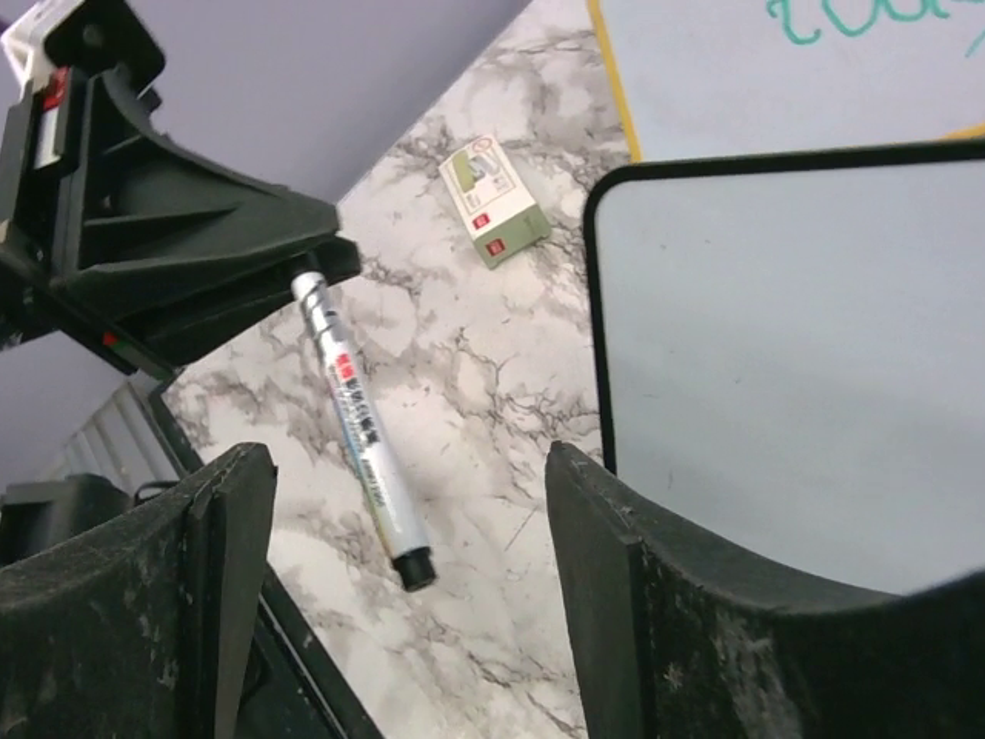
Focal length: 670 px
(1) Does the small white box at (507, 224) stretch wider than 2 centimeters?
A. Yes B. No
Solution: A. Yes
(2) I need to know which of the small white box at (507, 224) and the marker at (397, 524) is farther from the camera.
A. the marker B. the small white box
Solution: B. the small white box
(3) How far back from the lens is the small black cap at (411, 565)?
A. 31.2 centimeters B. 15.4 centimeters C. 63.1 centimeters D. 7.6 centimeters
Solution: B. 15.4 centimeters
